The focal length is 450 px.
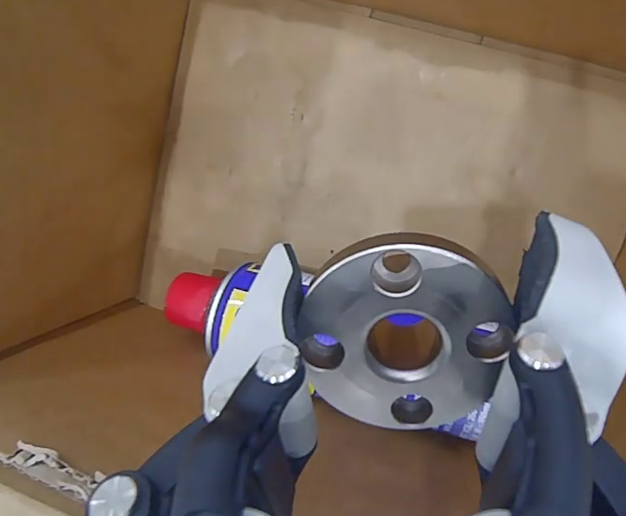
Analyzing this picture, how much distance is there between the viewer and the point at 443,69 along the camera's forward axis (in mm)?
243

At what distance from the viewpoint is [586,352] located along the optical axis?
0.074m

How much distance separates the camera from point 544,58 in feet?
0.730

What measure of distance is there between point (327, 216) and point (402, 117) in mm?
75

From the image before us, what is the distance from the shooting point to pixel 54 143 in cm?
23.1

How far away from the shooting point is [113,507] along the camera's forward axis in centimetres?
7.6

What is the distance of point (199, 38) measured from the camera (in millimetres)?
288

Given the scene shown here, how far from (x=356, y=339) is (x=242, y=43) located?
23.0cm

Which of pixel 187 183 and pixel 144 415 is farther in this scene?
pixel 187 183

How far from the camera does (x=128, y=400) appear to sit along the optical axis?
9.11 inches

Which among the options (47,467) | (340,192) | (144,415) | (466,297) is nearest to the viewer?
(466,297)

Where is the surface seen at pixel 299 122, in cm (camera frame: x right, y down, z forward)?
(-1.0, -8.1, 27.7)

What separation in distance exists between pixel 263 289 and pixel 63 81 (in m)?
0.174

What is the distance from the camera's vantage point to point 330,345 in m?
0.117

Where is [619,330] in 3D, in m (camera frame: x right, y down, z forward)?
(0.056, 0.014, 0.074)

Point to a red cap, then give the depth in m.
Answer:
(190, 297), 0.269 m

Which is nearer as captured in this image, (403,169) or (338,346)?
(338,346)

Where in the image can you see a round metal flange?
(404,297)

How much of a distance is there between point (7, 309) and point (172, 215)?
108 millimetres

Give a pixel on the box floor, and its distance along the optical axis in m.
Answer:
[384,118], 0.259 m
